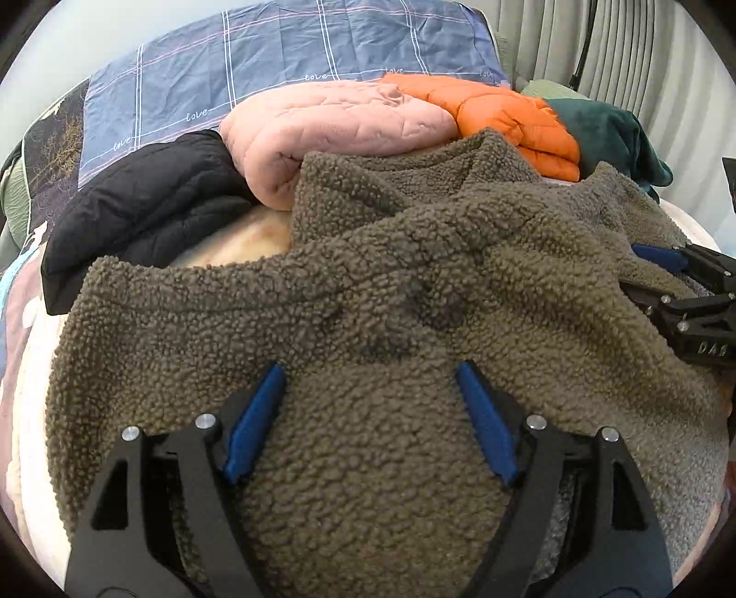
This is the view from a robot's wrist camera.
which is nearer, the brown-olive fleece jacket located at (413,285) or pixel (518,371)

Weighing the brown-olive fleece jacket located at (413,285) against pixel (518,371) for camera distance, the nearer is pixel (518,371).

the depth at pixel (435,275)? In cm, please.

Pixel (435,275) appears at a camera distance of 14.9 centimetres.

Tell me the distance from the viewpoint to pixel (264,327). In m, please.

The distance from the camera to pixel (264,327) is 0.141 metres.

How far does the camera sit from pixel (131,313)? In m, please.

Relative to the camera, pixel (131,313) sits at a depth of 0.124 metres.

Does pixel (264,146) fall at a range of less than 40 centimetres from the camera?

Yep

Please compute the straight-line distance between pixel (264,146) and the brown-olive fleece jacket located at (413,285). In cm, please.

Taking depth into account, pixel (264,146) and the brown-olive fleece jacket located at (413,285) are 17.9 centimetres apart.

